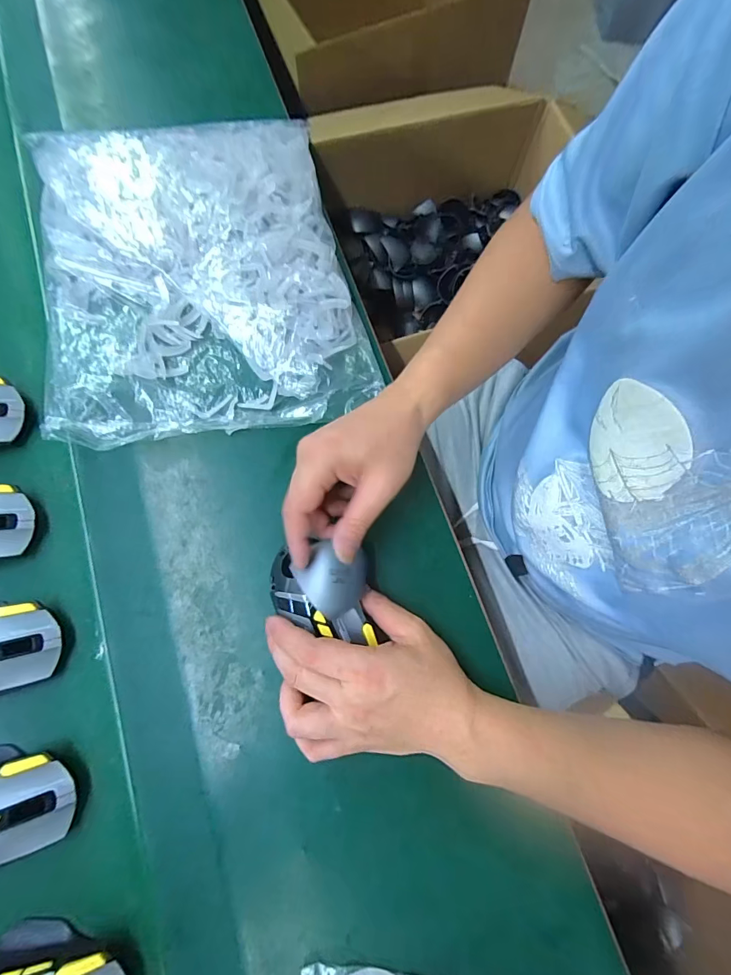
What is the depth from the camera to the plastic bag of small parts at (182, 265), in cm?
42.2
